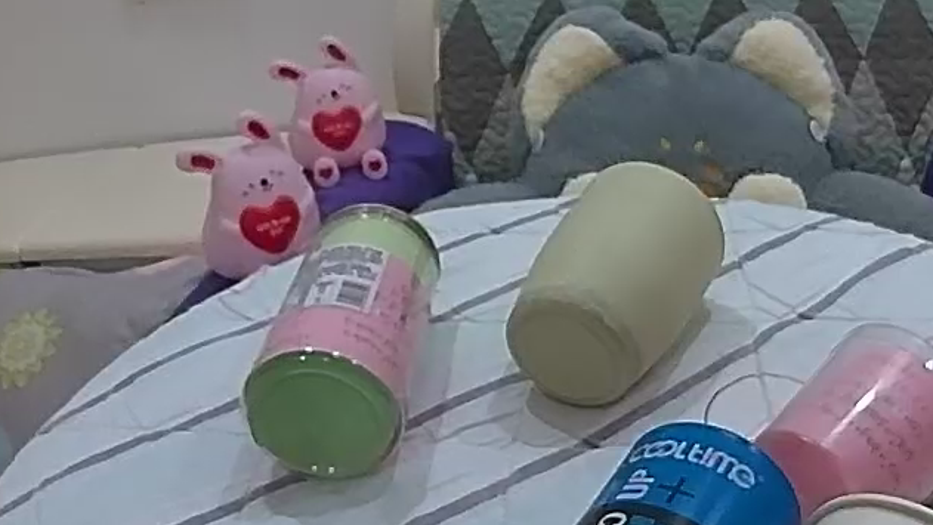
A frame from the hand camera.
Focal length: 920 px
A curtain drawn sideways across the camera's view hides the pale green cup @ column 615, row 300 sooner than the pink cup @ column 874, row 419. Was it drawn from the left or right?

Left.

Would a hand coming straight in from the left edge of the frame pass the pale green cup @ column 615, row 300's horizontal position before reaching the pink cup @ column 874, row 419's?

Yes.

